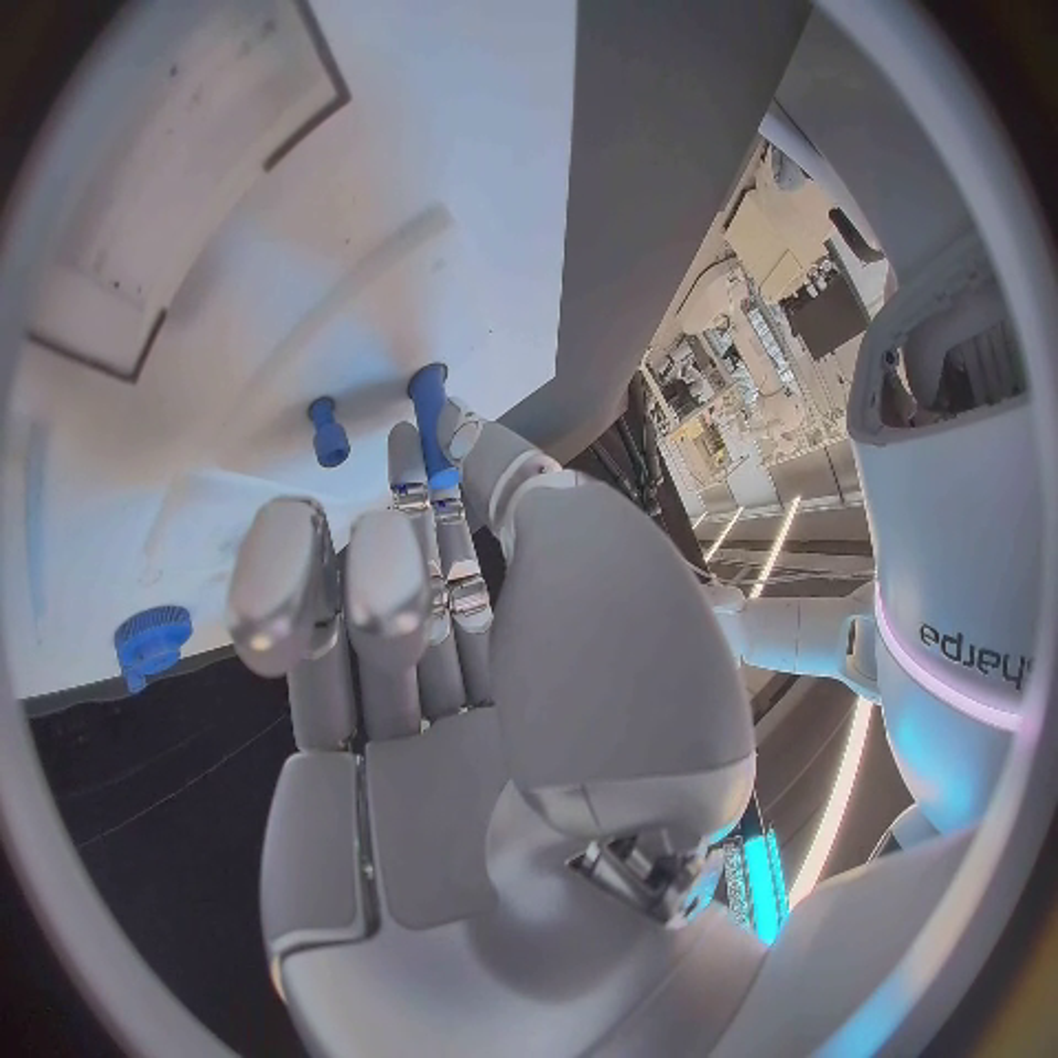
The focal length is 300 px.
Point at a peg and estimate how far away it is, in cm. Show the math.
Position in the image: (329, 430)
Endpoints: (319, 397), (336, 465)
Size in pixels = sqrt((336 - 319)**2 + (465 - 397)**2) = 70 px
Real size ~ 2.4 cm
Distance from the camera = focal length * real size / size in pixels = 300 * 2.4 / 70 = 10.3 cm
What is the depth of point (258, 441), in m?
0.090
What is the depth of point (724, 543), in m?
4.160
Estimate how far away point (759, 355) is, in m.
2.025
